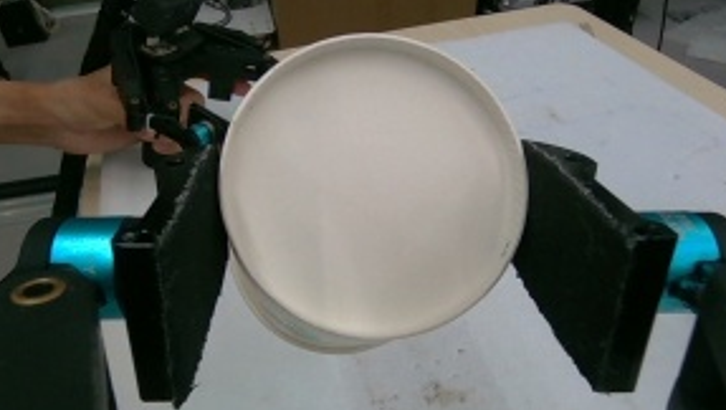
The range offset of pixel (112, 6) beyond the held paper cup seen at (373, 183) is twenty-seven centimetres.
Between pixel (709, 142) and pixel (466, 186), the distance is forty-three centimetres.
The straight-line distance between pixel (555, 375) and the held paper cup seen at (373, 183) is twenty-three centimetres.
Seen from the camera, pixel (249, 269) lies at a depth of ten centimetres.
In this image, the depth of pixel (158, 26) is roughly thirty-four centimetres.
